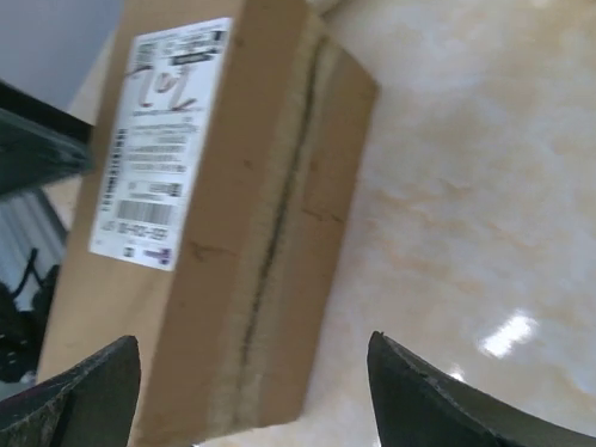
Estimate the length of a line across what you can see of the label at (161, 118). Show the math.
Physical span ≈ 12.9 cm
Edges: (129, 260), (183, 26)
Span in pixels = sqrt((183 - 129)^2 + (260 - 26)^2) = 240 px
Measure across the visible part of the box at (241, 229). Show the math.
Physical span ≈ 18.3 cm
Edges: (80, 191), (337, 252)
Span in pixels = sqrt((337 - 80)^2 + (252 - 191)^2) = 264 px
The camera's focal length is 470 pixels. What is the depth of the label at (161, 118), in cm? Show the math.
Depth = focal length * physical span / span in pixels = 470 * 12.9 / 240 = 25.3 cm
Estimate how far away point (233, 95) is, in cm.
23.6
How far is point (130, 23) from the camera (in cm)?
28.0
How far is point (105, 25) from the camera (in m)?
0.602
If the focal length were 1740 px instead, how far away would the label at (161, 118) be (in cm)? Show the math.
Depth = focal length * physical span / span in pixels = 1740 * 12.9 / 240 = 93.5 cm
